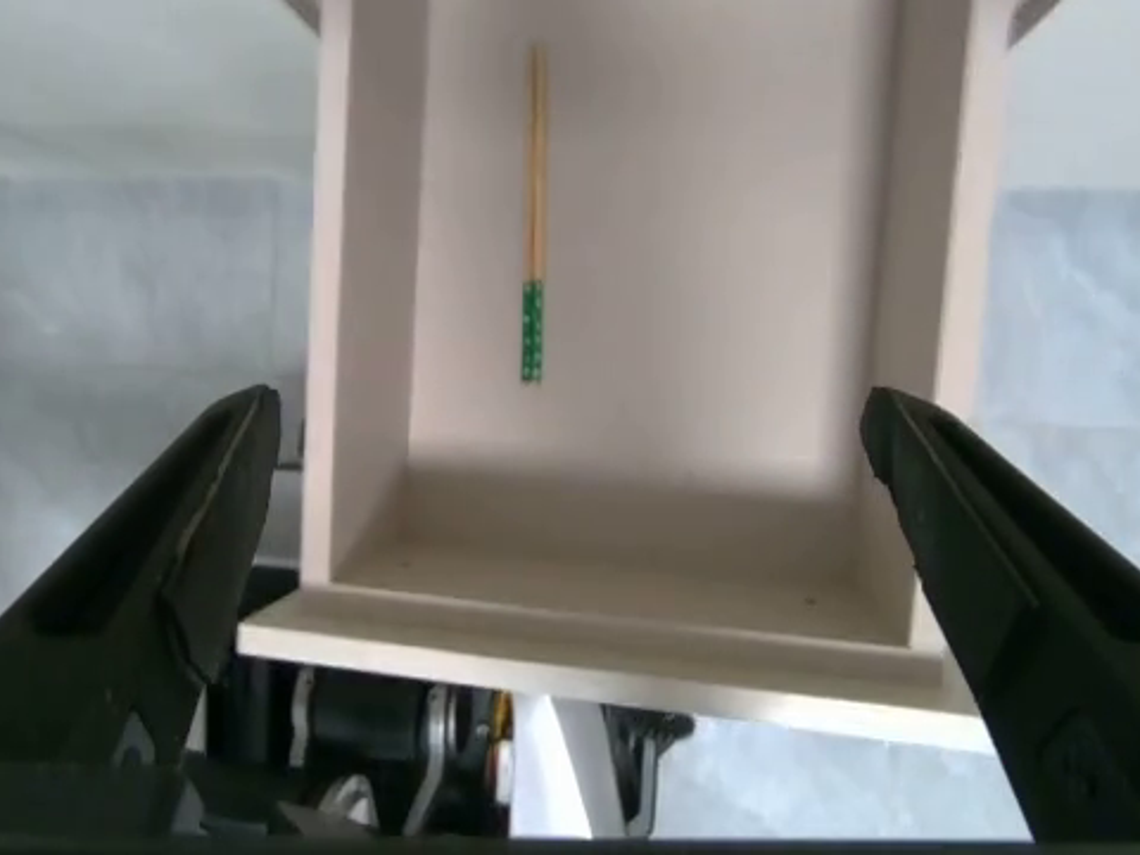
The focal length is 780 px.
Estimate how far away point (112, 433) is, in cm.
104.0
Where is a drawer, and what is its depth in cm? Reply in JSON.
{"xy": [604, 533], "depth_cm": 57.4}
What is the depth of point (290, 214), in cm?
96.4
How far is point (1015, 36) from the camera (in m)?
0.398
